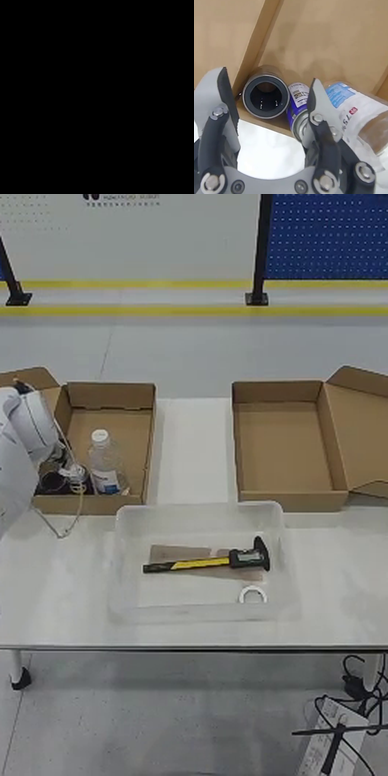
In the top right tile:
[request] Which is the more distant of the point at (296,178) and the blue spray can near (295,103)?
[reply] the blue spray can near (295,103)
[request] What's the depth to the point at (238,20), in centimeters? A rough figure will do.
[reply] roughly 14 centimeters
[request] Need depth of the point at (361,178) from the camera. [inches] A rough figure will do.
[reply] roughly 3 inches
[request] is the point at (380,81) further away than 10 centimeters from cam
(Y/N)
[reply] Y
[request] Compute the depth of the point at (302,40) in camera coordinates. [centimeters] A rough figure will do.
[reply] roughly 21 centimeters
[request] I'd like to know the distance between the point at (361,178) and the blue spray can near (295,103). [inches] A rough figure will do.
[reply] roughly 4 inches
